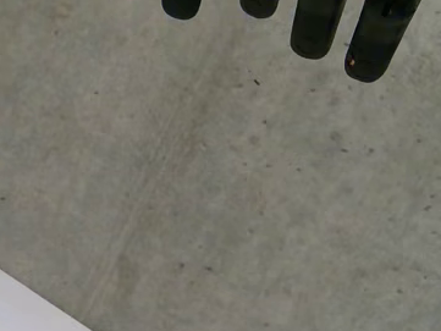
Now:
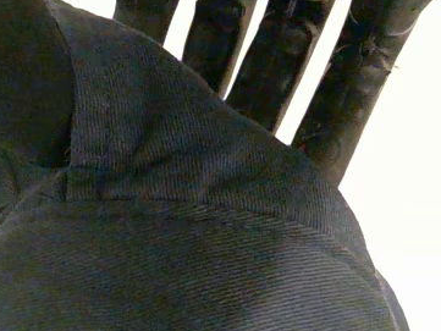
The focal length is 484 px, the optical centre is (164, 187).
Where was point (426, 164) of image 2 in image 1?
out of view
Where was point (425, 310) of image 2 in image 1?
out of view
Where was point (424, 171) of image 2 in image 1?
out of view
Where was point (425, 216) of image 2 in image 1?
out of view
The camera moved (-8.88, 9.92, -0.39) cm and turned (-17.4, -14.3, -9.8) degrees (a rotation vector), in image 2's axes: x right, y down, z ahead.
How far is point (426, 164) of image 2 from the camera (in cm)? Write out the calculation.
In image 1: out of view, so can't triangulate
Depth ~ 64.2 cm
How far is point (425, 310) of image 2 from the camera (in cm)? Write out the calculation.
In image 1: out of view, so can't triangulate
Depth ~ 49.8 cm
